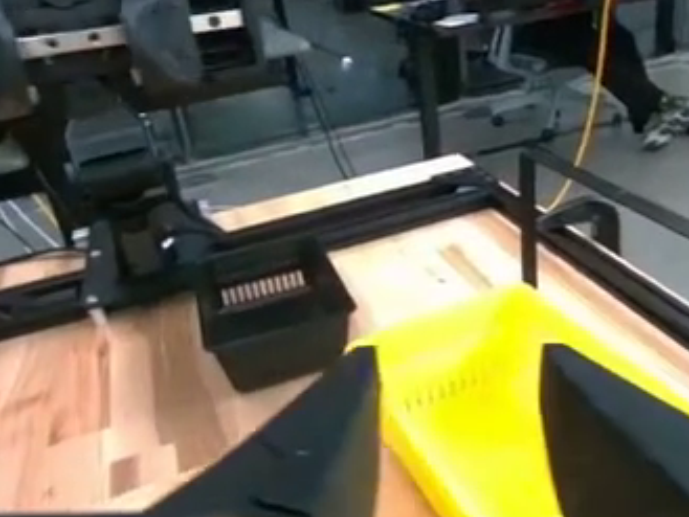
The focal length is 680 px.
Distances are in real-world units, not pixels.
[INFO] distance the point at (503, 59) to the point at (354, 367): 349.3 cm
[INFO] larger camera distance the point at (162, 266) or the point at (503, 59): The point at (503, 59)
[INFO] the point at (162, 266) / the point at (338, 208) distance: 20.6 cm
